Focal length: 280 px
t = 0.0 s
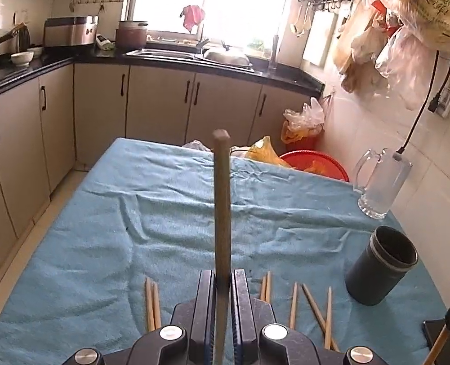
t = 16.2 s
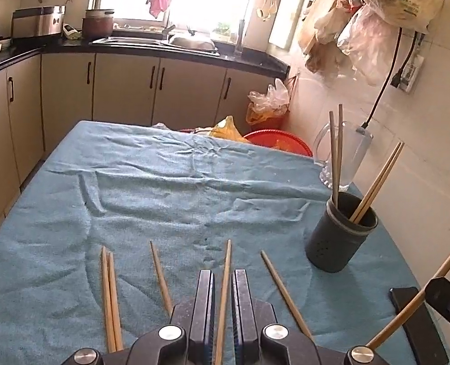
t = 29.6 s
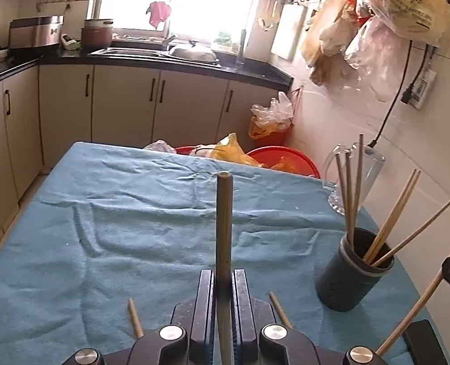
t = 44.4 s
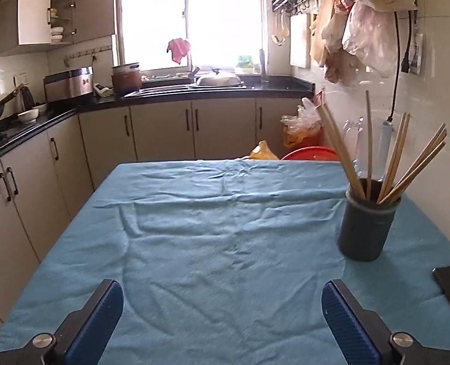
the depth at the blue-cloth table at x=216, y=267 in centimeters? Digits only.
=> 36.2
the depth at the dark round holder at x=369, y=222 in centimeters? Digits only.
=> 33.1
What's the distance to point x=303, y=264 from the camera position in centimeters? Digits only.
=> 36.5
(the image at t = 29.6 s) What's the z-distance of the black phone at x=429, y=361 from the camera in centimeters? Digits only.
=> 26.4
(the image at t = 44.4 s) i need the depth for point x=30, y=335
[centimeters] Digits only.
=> 23.0
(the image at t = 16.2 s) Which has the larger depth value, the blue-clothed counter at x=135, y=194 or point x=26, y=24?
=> point x=26, y=24
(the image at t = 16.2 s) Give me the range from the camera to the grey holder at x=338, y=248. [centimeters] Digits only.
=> 36.2
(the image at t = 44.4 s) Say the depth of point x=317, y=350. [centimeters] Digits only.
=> 23.8
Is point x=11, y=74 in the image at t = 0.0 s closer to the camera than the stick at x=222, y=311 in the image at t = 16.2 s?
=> No
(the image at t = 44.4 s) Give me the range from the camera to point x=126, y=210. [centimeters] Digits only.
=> 49.4
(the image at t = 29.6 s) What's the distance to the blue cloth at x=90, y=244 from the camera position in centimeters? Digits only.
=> 34.4
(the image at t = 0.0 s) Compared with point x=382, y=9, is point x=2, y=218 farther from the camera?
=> Yes
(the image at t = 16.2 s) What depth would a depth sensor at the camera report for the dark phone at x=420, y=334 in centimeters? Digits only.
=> 29.8
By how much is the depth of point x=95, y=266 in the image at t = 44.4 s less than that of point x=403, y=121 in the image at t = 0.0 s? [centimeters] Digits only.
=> 40.4
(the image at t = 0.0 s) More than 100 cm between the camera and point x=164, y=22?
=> Yes
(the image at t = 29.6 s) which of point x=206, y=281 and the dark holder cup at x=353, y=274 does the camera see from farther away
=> dark holder cup at x=353, y=274
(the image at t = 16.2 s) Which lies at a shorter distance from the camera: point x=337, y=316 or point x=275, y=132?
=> point x=337, y=316
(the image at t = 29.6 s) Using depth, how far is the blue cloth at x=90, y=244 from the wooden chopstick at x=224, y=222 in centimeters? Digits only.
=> 30.9
